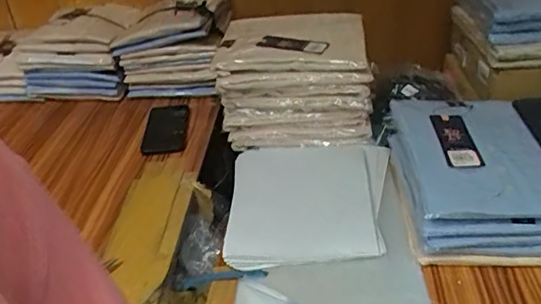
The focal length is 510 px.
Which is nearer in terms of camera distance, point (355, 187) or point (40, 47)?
point (355, 187)

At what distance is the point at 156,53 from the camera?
1.11 m

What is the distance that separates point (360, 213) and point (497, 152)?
0.26 meters

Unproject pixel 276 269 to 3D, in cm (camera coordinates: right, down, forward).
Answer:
(0.8, 15.4, 66.2)

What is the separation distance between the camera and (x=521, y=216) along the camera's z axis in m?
0.58

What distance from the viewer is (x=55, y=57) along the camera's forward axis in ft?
3.65

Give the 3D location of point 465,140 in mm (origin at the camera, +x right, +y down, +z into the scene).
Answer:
(257, -15, 667)

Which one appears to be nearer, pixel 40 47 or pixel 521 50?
pixel 521 50

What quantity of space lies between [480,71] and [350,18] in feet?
0.77

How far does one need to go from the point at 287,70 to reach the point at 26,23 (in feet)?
2.83

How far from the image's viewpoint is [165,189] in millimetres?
876

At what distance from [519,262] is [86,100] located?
3.103 feet

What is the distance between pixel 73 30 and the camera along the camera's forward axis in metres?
1.14

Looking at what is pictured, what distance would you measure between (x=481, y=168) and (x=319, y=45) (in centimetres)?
32.7

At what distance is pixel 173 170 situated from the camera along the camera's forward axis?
90.0 centimetres

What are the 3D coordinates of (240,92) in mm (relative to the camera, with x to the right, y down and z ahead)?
(-52, -104, 877)

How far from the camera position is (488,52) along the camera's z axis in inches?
32.63

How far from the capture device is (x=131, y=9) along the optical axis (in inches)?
49.15

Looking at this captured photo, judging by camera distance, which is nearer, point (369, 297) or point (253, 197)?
point (369, 297)

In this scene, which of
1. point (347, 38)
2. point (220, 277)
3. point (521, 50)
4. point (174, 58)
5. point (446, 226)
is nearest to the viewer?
point (446, 226)

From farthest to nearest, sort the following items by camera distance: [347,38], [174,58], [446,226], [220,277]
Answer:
1. [174,58]
2. [347,38]
3. [220,277]
4. [446,226]

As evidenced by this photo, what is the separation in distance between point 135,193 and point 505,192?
23.04 inches

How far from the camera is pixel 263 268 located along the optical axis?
666 mm
